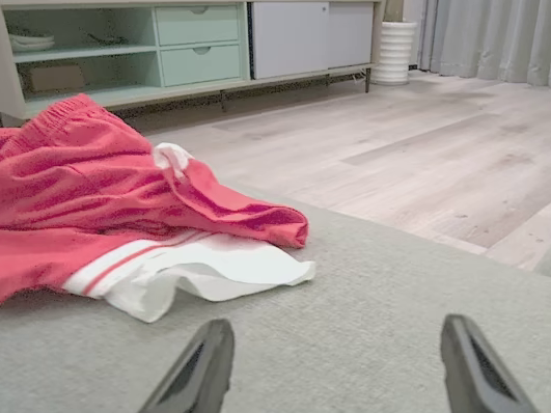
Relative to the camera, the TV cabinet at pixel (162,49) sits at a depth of 2.2 metres.
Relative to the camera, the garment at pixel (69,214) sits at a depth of 0.3 metres.
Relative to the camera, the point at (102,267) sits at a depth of 0.3 metres.
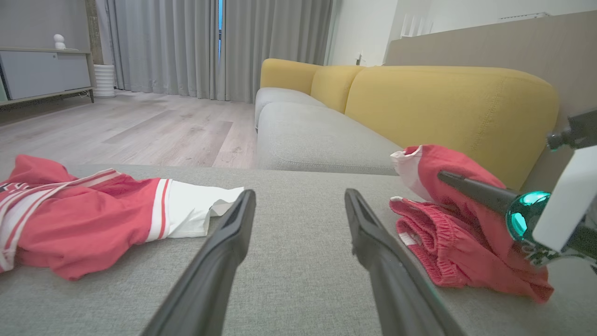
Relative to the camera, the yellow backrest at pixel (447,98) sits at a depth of 0.8 metres.
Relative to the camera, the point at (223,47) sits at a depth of 3.2 metres.
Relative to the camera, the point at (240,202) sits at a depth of 0.1 metres.
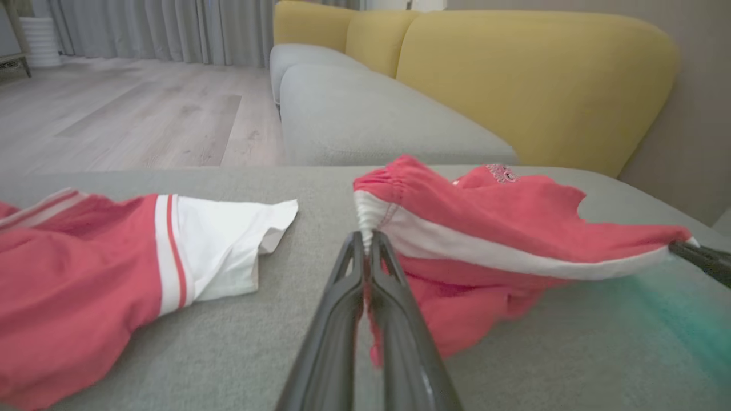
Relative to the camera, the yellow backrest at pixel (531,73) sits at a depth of 0.7 metres.
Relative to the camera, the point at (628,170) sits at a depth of 0.8 metres.
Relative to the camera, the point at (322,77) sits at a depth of 1.0 metres.
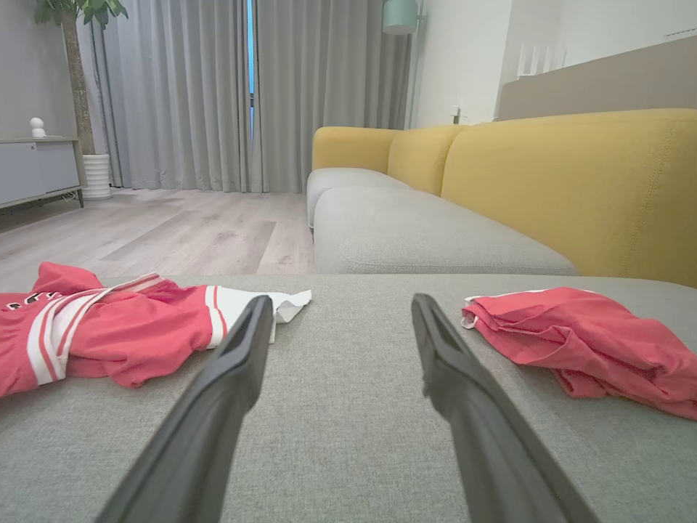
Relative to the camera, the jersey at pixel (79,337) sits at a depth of 0.3 metres.
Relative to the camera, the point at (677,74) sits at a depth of 0.9 metres.
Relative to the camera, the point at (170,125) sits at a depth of 3.5 metres.
